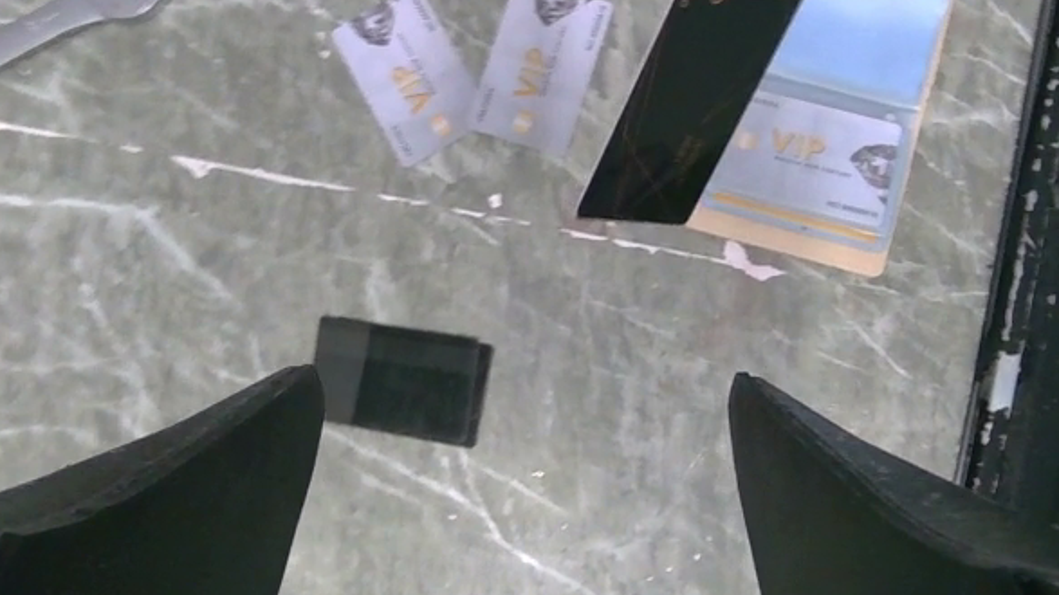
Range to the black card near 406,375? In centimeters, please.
Maybe 40.4cm.
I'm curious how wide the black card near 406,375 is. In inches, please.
Just about 2.1in.
